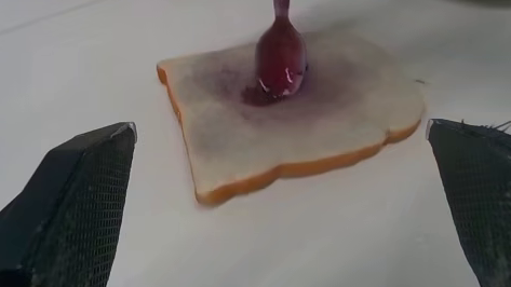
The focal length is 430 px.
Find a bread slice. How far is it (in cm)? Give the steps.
Pixel: (292, 106)
Edge pixels: (183, 134), (401, 69)
Size in pixels = sqrt((401 - 183)**2 + (134 - 69)**2) = 227 px
Real size ~ 12.7 cm
Distance = focal length * real size / size in pixels = 430 * 12.7 / 227 = 24.1 cm
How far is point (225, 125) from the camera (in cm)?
21.8
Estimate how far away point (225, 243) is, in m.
0.184
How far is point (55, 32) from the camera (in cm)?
31.5
